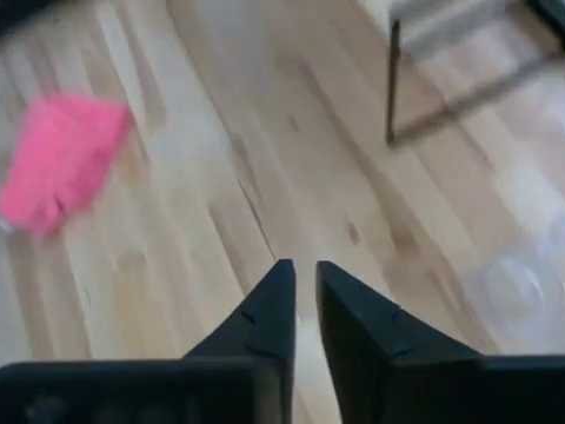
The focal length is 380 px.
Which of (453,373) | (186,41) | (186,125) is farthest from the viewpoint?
(186,41)

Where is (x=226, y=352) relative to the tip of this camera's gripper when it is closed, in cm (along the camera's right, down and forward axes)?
(-1.7, 0.3, -5.1)

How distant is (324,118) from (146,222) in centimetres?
23.4

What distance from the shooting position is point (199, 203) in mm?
432

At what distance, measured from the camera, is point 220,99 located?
1.524ft

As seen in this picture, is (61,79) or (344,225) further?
(61,79)

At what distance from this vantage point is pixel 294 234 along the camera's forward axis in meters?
0.399

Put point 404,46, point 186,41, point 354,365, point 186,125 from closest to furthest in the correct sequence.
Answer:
point 354,365 < point 404,46 < point 186,125 < point 186,41

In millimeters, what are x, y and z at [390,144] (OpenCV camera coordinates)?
(113, -71, 403)

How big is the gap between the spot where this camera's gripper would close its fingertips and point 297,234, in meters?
0.289

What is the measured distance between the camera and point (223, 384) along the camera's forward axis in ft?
0.113

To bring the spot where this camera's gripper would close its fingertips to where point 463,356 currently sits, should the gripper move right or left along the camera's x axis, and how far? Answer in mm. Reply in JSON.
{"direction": "right", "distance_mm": 20}

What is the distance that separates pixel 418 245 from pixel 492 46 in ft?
0.762

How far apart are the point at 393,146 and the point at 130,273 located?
1.048 ft

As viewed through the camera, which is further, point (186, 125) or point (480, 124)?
point (186, 125)

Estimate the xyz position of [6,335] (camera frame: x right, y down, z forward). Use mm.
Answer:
(-323, 144, 440)

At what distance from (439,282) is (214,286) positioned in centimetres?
22.2

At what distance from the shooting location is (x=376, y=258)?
0.375 metres

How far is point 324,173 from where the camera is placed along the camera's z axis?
0.411 meters

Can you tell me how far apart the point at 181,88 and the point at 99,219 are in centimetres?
19.0

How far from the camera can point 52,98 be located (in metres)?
0.504

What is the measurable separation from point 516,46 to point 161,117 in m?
0.407

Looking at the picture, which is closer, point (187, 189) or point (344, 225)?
point (344, 225)

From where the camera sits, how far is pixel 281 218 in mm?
407

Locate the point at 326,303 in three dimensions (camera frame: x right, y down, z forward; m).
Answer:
(0.011, 0.022, 0.093)

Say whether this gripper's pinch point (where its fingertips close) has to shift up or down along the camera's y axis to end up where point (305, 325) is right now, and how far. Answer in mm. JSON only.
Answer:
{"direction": "down", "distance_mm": 91}

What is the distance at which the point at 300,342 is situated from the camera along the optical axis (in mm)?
368
